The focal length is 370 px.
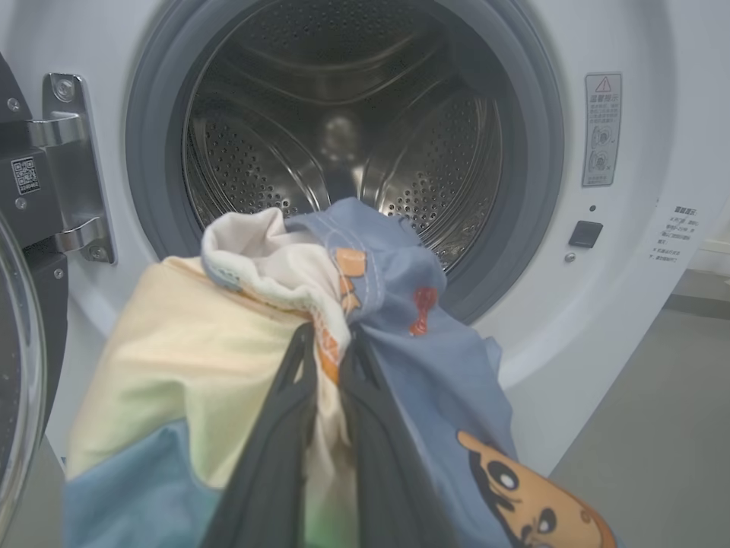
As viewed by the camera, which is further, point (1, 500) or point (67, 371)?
point (67, 371)

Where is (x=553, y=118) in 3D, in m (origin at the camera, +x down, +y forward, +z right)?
(-0.109, 0.263, 0.131)

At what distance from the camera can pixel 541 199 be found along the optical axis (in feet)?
0.958

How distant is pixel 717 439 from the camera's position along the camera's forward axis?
749mm

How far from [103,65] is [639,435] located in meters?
0.954

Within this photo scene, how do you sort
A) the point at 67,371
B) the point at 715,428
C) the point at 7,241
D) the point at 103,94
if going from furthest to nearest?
the point at 715,428 → the point at 67,371 → the point at 103,94 → the point at 7,241

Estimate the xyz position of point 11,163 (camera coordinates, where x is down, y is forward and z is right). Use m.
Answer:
(-0.062, 0.188, -0.199)

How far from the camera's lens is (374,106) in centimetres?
51.2

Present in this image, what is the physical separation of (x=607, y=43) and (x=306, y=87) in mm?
354

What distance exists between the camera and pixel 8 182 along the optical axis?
187 millimetres

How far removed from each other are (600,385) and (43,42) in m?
0.529

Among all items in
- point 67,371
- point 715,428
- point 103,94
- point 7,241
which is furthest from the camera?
point 715,428

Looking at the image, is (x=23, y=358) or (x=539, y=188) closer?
(x=23, y=358)

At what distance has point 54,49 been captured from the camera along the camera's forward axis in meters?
0.206

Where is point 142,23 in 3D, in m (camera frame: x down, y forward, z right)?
(-0.149, 0.204, -0.132)

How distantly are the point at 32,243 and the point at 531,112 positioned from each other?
339mm

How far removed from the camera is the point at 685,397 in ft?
2.756

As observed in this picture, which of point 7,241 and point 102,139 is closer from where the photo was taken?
point 7,241

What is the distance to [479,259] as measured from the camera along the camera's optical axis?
1.111ft

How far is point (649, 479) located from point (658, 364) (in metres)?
0.384

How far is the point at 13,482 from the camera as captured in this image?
14.5cm

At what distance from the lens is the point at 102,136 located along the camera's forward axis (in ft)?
0.769

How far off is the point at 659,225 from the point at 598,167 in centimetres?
6.8
